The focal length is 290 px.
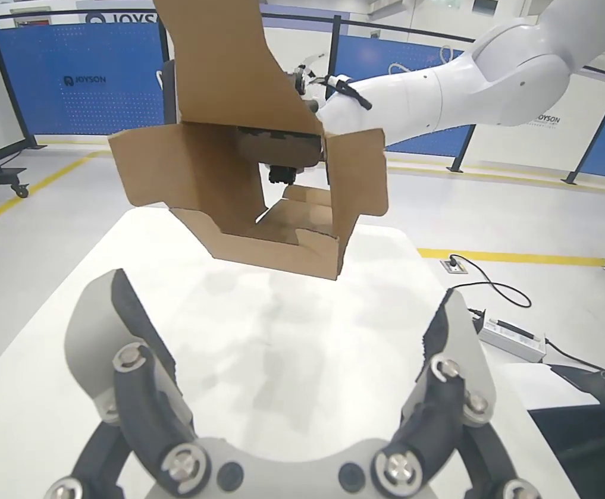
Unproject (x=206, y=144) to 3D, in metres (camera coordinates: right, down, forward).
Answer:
(-0.057, -0.062, 0.173)

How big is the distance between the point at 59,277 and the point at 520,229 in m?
2.952

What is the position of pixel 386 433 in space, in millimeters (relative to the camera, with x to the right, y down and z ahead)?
(86, 185, 268)

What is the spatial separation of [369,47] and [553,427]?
3005 millimetres

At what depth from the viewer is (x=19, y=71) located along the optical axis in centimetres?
244.4

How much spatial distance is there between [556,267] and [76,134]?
424.0 centimetres

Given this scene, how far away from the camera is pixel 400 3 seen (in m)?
4.889

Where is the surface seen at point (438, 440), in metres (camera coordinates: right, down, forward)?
(0.031, 0.043, 0.059)

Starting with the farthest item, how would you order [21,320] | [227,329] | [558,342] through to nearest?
[558,342] → [21,320] → [227,329]

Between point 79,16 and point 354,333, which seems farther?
point 79,16

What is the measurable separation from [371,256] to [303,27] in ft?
8.998

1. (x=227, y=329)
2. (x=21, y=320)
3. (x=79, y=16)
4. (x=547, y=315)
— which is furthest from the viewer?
(x=79, y=16)

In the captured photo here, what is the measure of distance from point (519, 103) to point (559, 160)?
13.124 ft

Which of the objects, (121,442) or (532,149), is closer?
(121,442)

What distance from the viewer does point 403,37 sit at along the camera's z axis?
9.004 ft

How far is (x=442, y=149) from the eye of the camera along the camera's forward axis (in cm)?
321.2

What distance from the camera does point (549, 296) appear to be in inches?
59.39

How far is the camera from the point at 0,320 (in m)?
1.016

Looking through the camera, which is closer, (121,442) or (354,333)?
(121,442)

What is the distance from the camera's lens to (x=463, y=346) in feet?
0.293

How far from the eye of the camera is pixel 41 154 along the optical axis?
265.1 cm

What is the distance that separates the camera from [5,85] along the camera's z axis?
8.092ft

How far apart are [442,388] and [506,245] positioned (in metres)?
2.304
